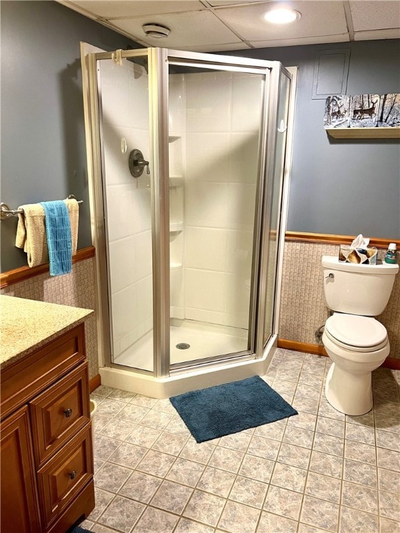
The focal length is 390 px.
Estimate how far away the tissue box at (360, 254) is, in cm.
249.6
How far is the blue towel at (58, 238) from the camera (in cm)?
180.9
